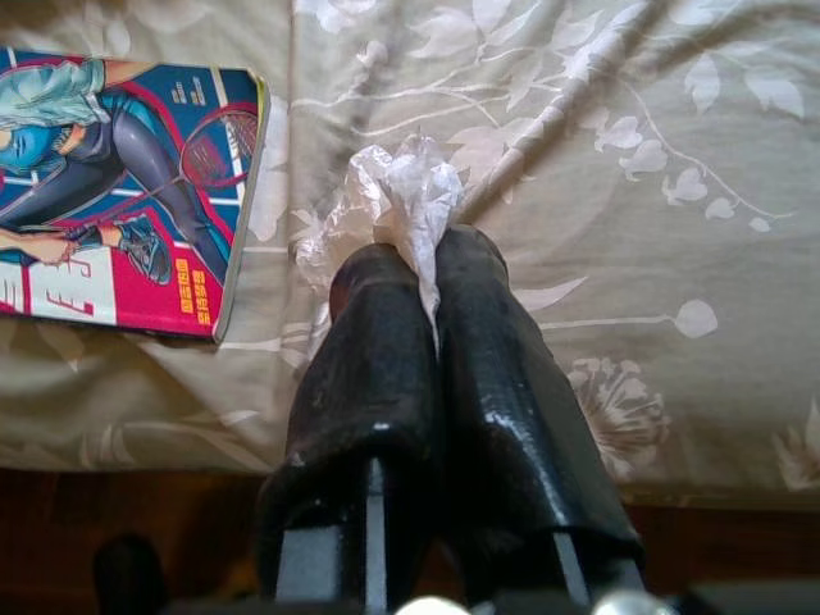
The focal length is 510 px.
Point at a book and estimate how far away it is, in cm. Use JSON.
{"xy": [122, 192], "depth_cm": 24.1}
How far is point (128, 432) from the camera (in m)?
0.250
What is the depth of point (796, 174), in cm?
26.8
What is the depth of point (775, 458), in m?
0.261
